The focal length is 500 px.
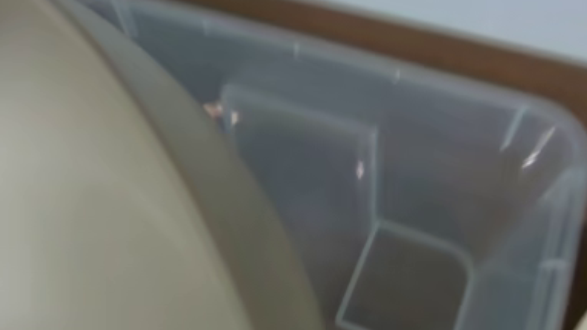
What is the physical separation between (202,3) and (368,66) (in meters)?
0.286

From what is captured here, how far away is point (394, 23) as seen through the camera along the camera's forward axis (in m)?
0.436

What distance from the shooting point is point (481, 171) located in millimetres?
248

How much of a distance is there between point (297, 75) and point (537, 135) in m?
0.116

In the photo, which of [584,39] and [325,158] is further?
[584,39]

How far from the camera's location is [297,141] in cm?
29.4

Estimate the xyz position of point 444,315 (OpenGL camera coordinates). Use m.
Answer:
(0.093, -0.092, -0.296)

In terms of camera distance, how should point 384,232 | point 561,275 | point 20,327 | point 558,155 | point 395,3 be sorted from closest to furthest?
point 20,327 → point 561,275 → point 558,155 → point 384,232 → point 395,3

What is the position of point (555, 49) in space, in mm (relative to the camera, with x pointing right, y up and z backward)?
(215, 94, -399)

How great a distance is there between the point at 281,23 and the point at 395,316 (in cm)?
27.2

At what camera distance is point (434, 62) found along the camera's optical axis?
40.9 centimetres

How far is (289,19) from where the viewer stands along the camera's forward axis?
449mm

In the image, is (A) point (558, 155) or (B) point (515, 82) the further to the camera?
(B) point (515, 82)

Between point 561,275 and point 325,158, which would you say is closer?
point 561,275

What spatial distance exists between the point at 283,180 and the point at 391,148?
0.293ft

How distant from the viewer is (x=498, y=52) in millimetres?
409

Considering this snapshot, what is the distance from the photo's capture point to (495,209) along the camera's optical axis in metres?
0.266

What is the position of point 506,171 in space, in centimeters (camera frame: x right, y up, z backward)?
(10.4, -0.3, -23.8)

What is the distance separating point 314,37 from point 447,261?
0.224 m

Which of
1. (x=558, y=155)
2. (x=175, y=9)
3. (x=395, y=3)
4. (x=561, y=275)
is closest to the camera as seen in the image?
(x=561, y=275)

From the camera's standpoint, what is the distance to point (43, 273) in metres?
0.146

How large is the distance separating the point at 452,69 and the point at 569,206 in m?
0.232

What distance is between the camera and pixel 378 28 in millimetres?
434
